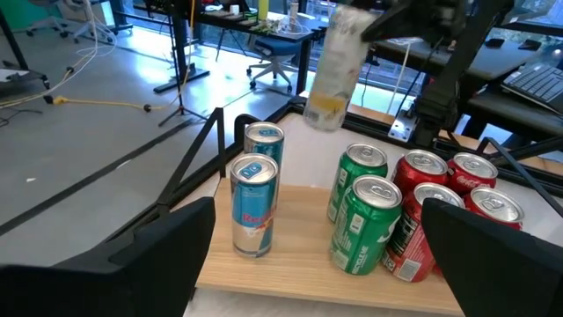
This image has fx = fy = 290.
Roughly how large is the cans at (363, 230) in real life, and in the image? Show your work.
Physical span: about 12.7 cm
Edges: (349, 273), (381, 177)
Span in the image = sqrt((381 - 349)^2 + (273 - 177)^2) = 101 px
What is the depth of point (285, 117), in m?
0.79
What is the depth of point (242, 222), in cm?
33.0
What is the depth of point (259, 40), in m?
3.07
